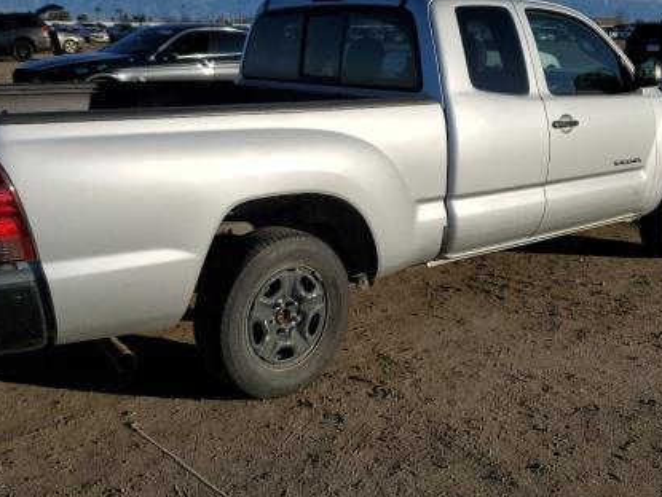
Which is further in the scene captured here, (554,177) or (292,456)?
(554,177)

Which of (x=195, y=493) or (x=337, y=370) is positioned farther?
(x=337, y=370)

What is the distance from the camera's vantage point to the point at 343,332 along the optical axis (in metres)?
4.48

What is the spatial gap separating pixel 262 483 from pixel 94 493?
624 millimetres

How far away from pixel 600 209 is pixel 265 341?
8.82 feet

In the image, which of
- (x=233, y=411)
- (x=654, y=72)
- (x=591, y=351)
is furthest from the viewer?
(x=654, y=72)

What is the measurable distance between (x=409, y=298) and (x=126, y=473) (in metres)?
2.63

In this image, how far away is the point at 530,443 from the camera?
13.0ft

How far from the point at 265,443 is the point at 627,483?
1.43 metres

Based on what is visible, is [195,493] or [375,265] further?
[375,265]

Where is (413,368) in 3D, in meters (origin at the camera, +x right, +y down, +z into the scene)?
(0.42, 0.60, 4.76)

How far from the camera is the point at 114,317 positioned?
3732mm

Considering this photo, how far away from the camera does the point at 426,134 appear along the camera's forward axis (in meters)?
4.68

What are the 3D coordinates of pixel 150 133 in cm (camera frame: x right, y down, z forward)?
(-71, -46, 365)

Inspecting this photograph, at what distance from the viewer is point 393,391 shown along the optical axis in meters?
4.48

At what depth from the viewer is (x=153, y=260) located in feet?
12.3

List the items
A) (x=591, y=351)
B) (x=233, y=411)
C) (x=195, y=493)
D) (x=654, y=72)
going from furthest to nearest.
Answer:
(x=654, y=72), (x=591, y=351), (x=233, y=411), (x=195, y=493)

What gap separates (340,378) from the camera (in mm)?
4626

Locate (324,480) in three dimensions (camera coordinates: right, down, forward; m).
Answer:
(-0.03, 0.89, 3.63)

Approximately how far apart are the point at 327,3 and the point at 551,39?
1.38 metres

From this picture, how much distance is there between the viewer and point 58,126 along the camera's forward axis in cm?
342

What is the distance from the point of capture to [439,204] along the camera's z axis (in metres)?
4.85

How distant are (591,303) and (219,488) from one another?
3.11 meters
